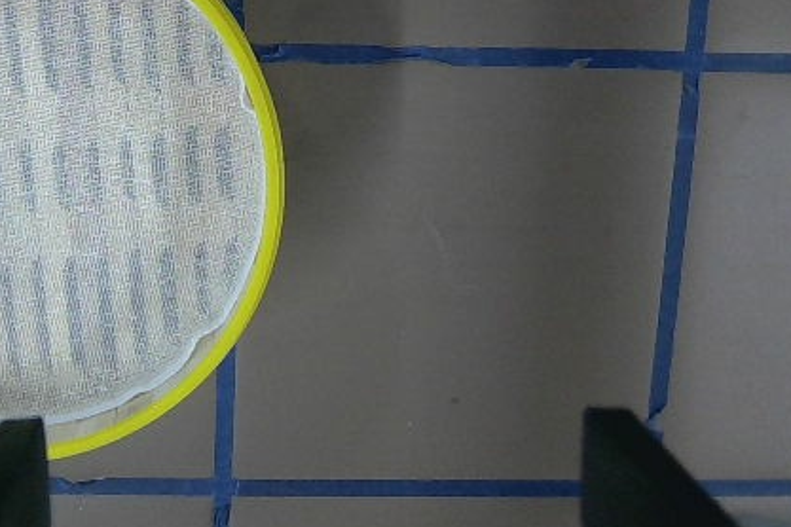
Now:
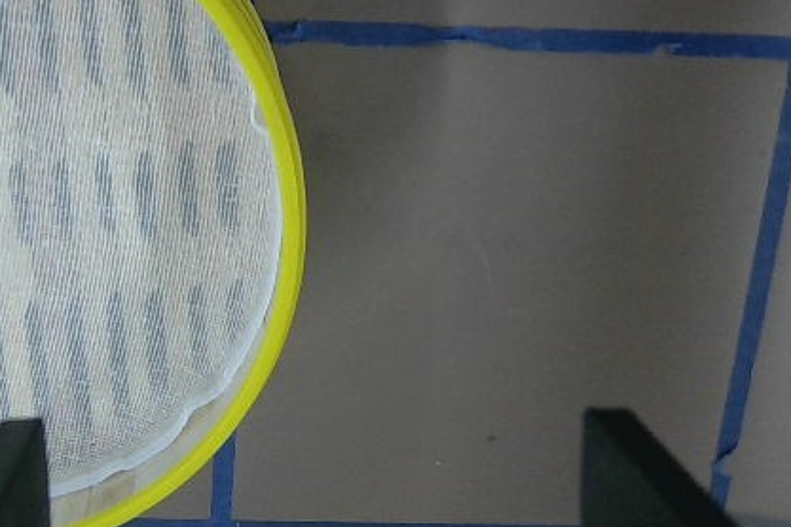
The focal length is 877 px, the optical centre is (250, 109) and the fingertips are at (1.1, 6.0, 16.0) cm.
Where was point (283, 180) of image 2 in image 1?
[267, 153]
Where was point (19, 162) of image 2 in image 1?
[61, 143]
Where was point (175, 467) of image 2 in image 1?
[185, 379]
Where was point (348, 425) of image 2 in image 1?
[331, 389]
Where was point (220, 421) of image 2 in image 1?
[220, 340]
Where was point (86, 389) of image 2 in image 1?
[111, 331]
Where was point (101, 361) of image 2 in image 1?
[124, 307]
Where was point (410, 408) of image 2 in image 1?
[384, 374]
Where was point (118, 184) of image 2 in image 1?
[138, 160]
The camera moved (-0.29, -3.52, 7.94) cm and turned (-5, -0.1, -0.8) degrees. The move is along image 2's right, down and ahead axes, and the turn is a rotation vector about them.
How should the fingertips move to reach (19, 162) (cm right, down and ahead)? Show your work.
Same point in image 1: (61, 143)
Lens distortion: small
Without the rotation = (61, 143) rotated by (5, 0.1, 0.8) degrees = (63, 64)
Disparity in y = 64 - 162 = -98 px
Pixels from centre = 64 - 109 = -45 px
Depth = (focal length × move down - pixels from centre × move ahead) / disparity = (877 × (-3.52) - (-45) × 7.94) / (-98) = (-3087.04 - (-357.3)) / (-98) = -2729.74 / (-98) = 27.9 cm
Right of the camera = (x - centre x) × depth / focal length = (19 - 250) × 27.9 / 877 = -7.3 cm
Down from the camera = (y - centre y) × depth / focal length = (162 - 109) × 27.9 / 877 = 1.7 cm
From the fingertips = (right, down, depth) - fingertips = (-7.3, 1.7, 27.9) - (1.1, 6.0, 16.0) = (-8.4, -4.3, 11.9) cm
If I closed now, would that point be between the fingertips? no
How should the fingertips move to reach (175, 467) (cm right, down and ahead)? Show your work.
Same point in image 1: (185, 379)
Lens distortion: small
Without the rotation = (185, 379) rotated by (5, 0.1, 0.8) degrees = (185, 296)
Disparity in y = 296 - 467 = -171 px
Pixels from centre = 296 - 109 = 187 px
Depth = (focal length × move down - pixels from centre × move ahead) / disparity = (877 × (-3.52) - 187 × 7.94) / (-171) = (-3087.04 - 1484.78) / (-171) = -4571.82 / (-171) = 26.7 cm
Right of the camera = (x - centre x) × depth / focal length = (175 - 250) × 26.7 / 877 = -2.3 cm
Down from the camera = (y - centre y) × depth / focal length = (467 - 109) × 26.7 / 877 = 10.9 cm
From the fingertips = (right, down, depth) - fingertips = (-2.3, 10.9, 26.7) - (1.1, 6.0, 16.0) = (-3.4, 4.9, 10.7) cm
If I closed now, would that point be between the fingertips? no
